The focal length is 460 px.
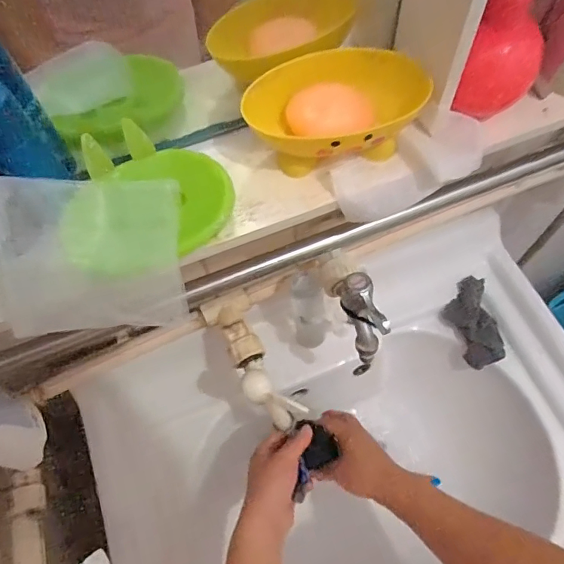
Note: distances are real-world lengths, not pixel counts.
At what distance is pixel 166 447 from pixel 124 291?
0.318 meters

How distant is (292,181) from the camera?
12.85 inches

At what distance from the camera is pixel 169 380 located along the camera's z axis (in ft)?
1.836

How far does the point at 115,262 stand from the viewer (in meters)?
0.280

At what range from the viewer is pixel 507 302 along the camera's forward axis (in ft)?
2.050

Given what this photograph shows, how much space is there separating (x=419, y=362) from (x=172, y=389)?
0.346 meters

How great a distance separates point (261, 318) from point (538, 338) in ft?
1.194

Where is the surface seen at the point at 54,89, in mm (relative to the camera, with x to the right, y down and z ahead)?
(-161, -137, 327)

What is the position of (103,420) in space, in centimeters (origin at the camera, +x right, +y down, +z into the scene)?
(-20.5, 16.0, 53.3)

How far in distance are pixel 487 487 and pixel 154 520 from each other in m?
0.440

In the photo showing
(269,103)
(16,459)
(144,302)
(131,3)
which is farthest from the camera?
(131,3)

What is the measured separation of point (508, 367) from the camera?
1.971 ft

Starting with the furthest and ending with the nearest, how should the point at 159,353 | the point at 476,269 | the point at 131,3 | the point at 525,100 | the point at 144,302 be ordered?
1. the point at 131,3
2. the point at 476,269
3. the point at 159,353
4. the point at 525,100
5. the point at 144,302

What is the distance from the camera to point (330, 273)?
0.464 m

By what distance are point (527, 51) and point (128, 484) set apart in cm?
55.0

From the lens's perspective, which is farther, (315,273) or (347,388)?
(347,388)

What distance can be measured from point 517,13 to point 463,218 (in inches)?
15.45

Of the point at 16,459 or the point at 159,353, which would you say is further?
the point at 159,353

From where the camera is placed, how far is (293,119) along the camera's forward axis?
31.7cm

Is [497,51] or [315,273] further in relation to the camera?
[315,273]

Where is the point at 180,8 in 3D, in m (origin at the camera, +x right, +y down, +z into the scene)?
(-0.166, -0.449, 0.750)

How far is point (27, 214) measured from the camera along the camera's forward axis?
274 millimetres

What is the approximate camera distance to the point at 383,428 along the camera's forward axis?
2.235 ft
